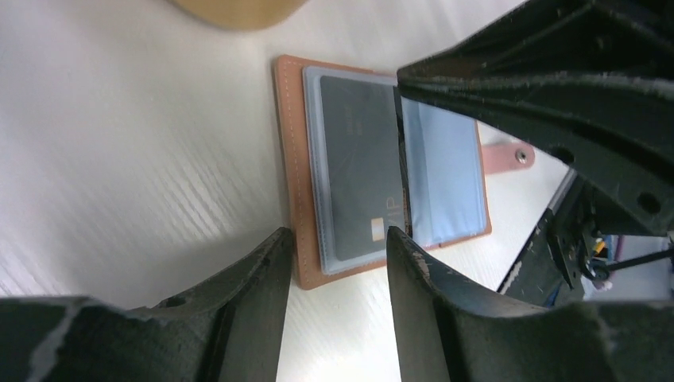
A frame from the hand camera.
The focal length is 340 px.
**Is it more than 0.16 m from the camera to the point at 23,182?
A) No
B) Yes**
A

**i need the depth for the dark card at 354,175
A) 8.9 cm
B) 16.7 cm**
B

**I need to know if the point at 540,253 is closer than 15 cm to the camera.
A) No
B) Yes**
A

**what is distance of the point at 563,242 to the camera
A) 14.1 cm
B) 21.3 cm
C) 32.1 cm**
C

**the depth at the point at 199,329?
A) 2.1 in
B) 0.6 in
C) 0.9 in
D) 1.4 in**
A

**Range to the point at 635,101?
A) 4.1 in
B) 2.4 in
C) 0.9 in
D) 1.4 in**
A

